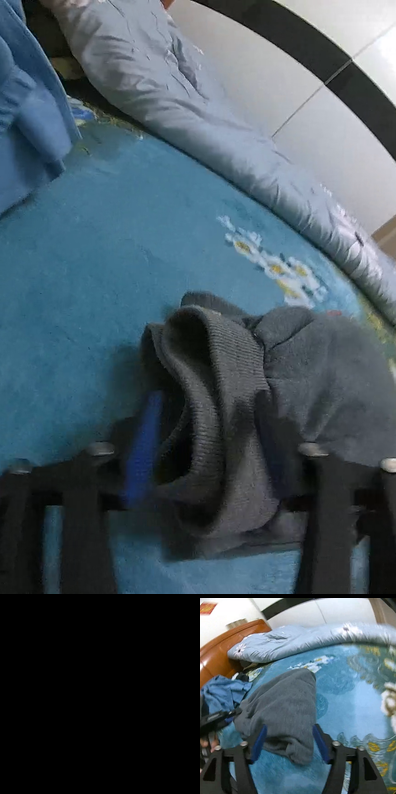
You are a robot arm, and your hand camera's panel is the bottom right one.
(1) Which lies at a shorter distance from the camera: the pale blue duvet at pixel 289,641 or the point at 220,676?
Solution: point at 220,676
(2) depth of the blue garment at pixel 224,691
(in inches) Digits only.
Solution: 14.1
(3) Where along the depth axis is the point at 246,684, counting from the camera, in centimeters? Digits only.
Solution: 49.4
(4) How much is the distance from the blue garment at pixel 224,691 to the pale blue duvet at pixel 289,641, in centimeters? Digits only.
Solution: 58.7
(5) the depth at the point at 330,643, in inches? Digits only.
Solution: 17.9
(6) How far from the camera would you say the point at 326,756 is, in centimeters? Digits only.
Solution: 6.4
